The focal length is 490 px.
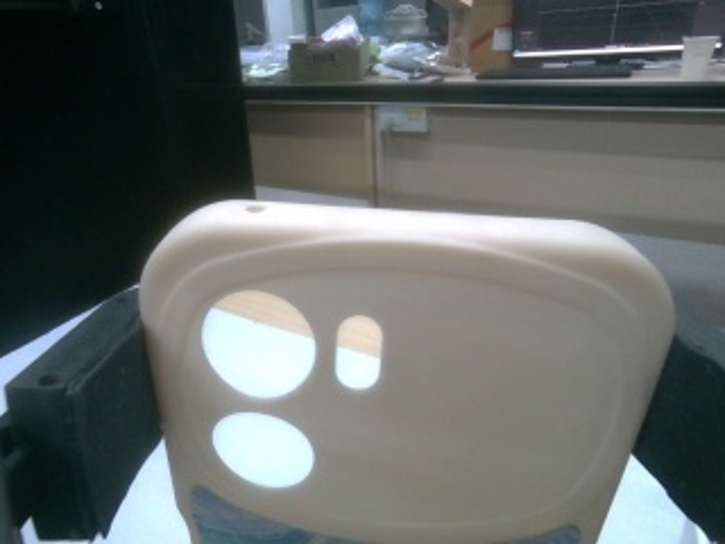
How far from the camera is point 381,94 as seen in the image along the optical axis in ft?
3.82

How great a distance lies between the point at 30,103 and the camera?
3.545 ft

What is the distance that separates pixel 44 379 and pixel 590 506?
86mm

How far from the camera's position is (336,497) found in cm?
8.4

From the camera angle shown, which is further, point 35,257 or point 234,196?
point 234,196

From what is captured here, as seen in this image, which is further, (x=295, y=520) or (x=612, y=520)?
(x=612, y=520)

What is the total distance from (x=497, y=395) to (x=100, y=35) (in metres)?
1.54

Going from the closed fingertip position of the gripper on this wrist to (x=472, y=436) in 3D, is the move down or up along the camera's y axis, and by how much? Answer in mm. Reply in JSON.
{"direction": "down", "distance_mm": 20}

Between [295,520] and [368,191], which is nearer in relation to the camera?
[295,520]

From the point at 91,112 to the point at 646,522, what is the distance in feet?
4.68

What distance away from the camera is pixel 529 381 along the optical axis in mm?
76

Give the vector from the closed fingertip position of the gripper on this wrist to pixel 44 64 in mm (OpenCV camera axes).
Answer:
(-754, -496, 1002)

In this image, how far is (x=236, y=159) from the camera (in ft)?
4.69

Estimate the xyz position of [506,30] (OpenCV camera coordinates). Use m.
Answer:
(0.493, -0.831, 1.717)

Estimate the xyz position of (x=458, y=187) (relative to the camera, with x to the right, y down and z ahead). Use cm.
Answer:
(32.5, -28.9, 169.6)

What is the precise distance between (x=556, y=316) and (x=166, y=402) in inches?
2.53

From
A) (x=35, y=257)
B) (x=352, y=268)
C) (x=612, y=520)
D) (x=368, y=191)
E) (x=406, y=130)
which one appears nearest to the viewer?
(x=352, y=268)

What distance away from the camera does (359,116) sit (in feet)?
5.67

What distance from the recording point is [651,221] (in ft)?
4.80

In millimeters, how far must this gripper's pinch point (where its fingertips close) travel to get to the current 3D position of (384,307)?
39

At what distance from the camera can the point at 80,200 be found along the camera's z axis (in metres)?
1.25

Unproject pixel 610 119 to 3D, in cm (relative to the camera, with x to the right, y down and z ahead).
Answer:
(68.5, -42.4, 139.7)

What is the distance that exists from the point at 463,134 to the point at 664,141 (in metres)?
0.55

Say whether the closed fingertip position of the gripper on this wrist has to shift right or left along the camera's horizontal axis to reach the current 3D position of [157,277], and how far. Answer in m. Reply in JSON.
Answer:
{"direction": "left", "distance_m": 0.035}

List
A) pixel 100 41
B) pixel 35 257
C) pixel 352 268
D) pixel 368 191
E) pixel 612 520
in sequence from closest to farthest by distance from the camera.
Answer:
pixel 352 268 → pixel 612 520 → pixel 35 257 → pixel 100 41 → pixel 368 191

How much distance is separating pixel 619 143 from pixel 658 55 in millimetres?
410

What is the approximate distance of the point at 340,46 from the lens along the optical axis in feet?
5.55
